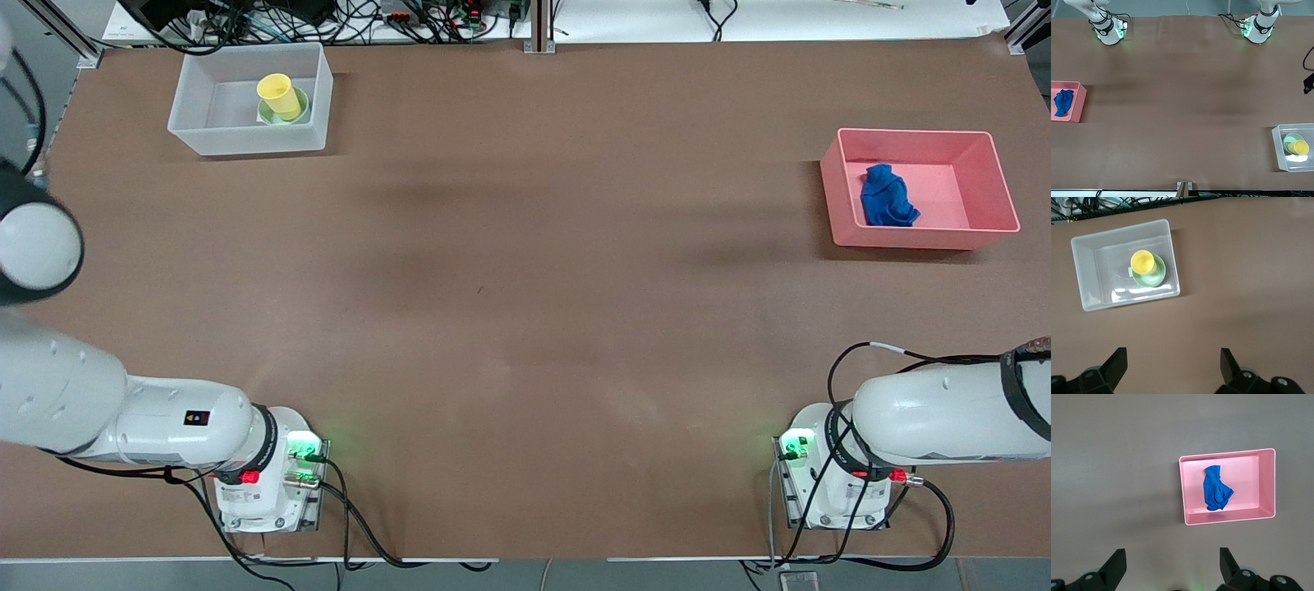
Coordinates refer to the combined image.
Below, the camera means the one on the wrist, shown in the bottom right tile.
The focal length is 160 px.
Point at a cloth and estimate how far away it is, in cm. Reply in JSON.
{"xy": [1215, 488], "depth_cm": 58.2}
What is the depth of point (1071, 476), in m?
0.625
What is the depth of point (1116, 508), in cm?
64.5
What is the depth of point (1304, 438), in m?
0.596
